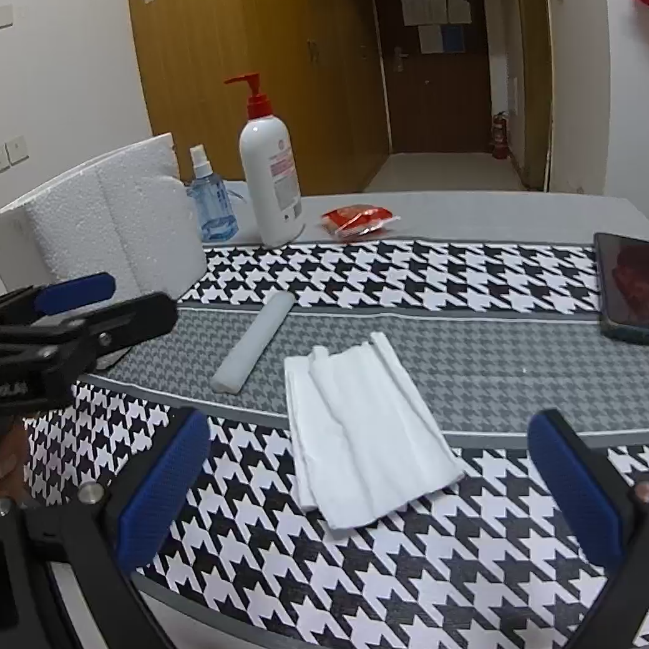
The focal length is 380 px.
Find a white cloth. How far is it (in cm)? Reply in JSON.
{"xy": [372, 448], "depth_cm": 18.5}
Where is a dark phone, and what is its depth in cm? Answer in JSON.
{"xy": [639, 299], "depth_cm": 25.3}
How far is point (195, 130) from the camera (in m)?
1.418
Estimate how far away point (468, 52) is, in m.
3.001
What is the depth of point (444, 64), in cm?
313.3
